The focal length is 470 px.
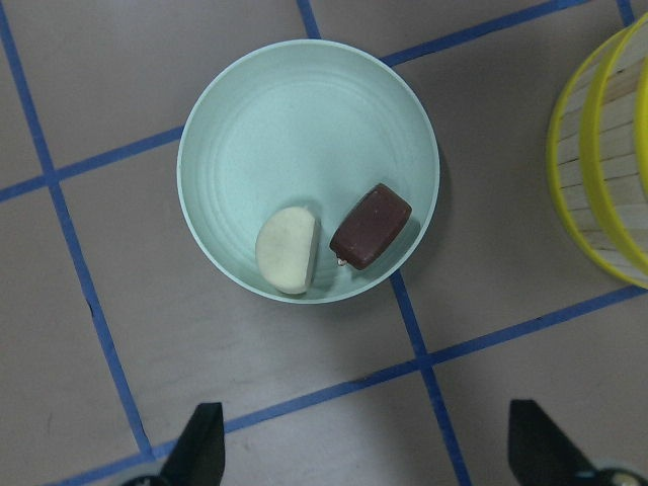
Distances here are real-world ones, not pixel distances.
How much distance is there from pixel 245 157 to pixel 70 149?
14.4 cm

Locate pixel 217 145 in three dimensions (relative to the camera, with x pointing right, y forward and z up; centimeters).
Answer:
(-8.8, 37.2, 7.7)

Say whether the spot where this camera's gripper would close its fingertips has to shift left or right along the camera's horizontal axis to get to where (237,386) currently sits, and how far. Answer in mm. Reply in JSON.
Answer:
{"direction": "left", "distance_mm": 86}

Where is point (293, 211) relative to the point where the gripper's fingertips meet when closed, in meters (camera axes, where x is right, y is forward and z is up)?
(-0.038, 0.190, 0.082)

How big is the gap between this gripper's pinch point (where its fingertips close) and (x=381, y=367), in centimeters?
22.7

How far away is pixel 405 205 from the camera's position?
1.107 ft

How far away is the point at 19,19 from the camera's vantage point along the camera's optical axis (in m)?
0.380

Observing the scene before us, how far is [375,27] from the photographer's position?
375mm

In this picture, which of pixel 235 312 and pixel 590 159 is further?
pixel 235 312

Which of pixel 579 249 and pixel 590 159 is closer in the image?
pixel 590 159

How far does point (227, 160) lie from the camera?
0.375 metres

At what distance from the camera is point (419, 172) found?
14.36 inches

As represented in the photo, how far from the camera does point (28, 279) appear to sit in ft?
1.264

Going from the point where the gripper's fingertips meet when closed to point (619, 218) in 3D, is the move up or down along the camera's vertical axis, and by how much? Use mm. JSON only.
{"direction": "up", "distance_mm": 74}

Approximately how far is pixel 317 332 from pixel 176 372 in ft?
0.395

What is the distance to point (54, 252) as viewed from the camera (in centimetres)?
38.4

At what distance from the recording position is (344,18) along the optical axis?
0.375 metres

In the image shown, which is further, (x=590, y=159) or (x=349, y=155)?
(x=349, y=155)

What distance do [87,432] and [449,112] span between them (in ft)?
1.298

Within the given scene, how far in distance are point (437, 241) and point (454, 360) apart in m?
0.098

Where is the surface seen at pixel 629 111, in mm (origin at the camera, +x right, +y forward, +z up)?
(181, 281, 79)

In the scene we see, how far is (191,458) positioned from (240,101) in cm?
30.4

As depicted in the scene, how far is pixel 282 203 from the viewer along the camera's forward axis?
377 millimetres

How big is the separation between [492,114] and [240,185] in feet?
0.689

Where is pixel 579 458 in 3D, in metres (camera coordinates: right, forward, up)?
(0.060, 0.112, -0.052)
